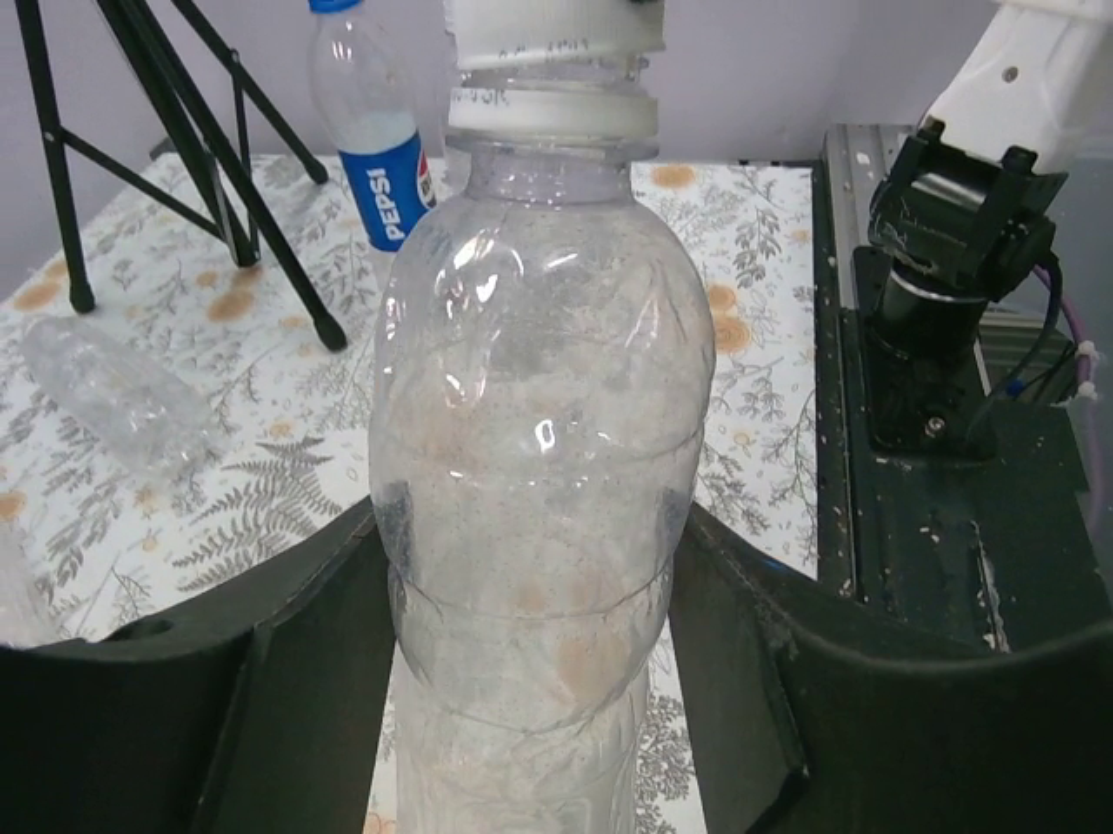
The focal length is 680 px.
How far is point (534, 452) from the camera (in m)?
0.095
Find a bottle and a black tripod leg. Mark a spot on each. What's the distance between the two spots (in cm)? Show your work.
Bottle: pixel (357, 79), depth ≈ 40.5 cm
Black tripod leg: pixel (32, 33), depth ≈ 43.8 cm
Offset across the image ≈ 22.5 cm
Depth offset = 43.8 - 40.5 = 3.3 cm
Distance = √(offset across the image² + depth offset²) = √(22.5² + 3.3²) = 22.7 cm
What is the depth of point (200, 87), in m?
0.750
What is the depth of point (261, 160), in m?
0.738
